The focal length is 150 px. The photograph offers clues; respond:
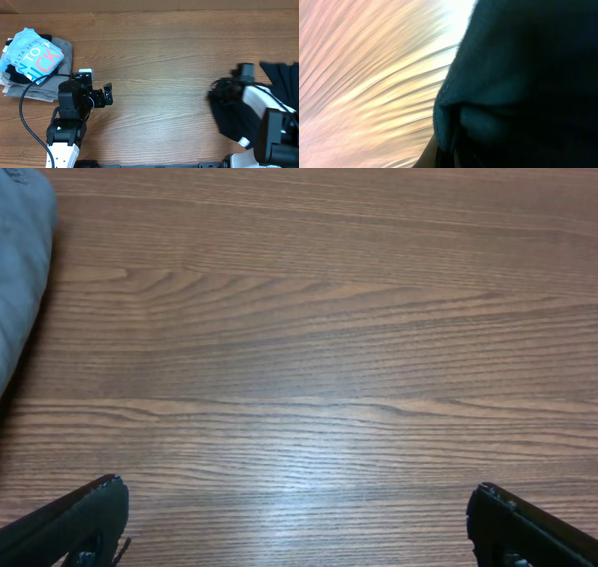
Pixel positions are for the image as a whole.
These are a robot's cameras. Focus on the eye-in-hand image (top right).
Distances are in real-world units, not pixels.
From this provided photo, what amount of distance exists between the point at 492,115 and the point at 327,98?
16.6cm

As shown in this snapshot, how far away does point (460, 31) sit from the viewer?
0.087 m

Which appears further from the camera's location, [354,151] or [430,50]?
[354,151]

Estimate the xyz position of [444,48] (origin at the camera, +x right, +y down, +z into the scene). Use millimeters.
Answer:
(-2, -21, 93)

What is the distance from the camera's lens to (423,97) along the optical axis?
107mm

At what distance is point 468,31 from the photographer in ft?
0.290

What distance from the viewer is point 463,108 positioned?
3.86 inches

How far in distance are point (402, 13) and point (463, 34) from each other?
0.045 meters

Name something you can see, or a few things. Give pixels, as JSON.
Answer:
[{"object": "dark cloth", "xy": [523, 70]}]

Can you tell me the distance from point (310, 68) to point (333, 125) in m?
0.066

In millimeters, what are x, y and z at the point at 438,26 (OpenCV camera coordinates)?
(-5, -35, 92)

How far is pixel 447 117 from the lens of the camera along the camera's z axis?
9.7cm

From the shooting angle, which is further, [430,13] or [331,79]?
[331,79]

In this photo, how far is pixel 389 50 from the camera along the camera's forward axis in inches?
4.36

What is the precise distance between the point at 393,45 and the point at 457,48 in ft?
0.157

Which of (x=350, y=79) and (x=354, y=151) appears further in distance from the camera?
(x=354, y=151)

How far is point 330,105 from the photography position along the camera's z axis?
0.158 metres

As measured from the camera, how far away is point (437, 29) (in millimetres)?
92
